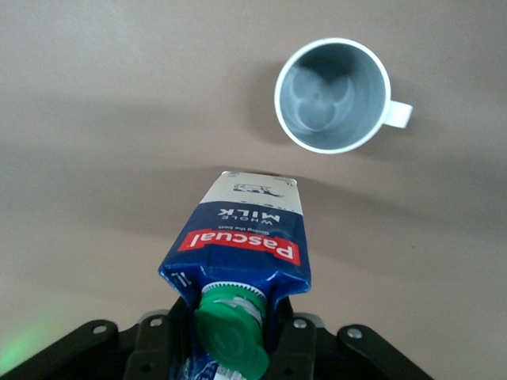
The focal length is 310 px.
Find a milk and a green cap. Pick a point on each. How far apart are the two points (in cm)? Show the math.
Milk: pixel (242, 237), depth ≈ 16.2 cm
Green cap: pixel (230, 331), depth ≈ 12.7 cm
Gap across the image ≈ 3.4 cm
Depth gap = 16.2 - 12.7 = 3.5 cm
Total distance = √(gap across the image² + depth gap²) = √(3.4² + 3.5²) = 4.9 cm
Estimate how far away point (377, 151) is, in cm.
32.2
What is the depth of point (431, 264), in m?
0.36
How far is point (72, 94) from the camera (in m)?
0.33
